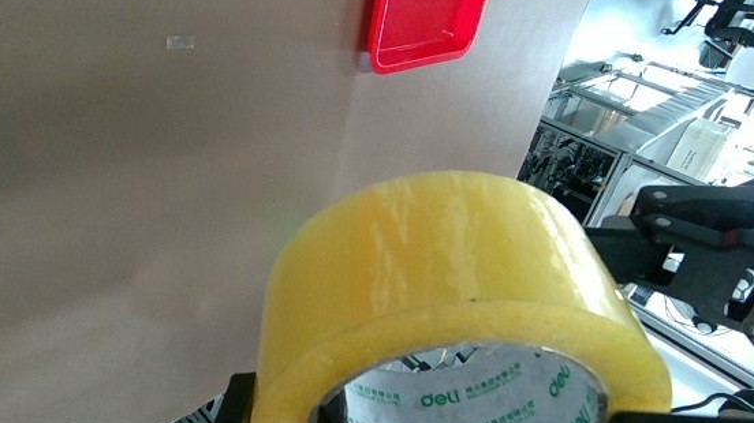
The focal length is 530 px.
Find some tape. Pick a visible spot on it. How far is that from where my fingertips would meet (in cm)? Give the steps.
Where the fingertips would meet: at (287, 403), depth ≈ 16.4 cm
Tape: at (448, 299), depth ≈ 11.3 cm
Forward = object depth - fingertip depth = 11.3 - 16.4 = -5.1 cm
Right of the fingertips ≈ 3.8 cm
Down from the fingertips ≈ -4.2 cm
Distance = sqrt(forward^2 + right^2 + down^2) = sqrt((-5.1)^2 + 3.8^2 + (-4.2)^2) = 7.6 cm
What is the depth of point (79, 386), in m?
0.697
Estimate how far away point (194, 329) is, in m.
0.813
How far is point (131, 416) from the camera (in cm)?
80.9
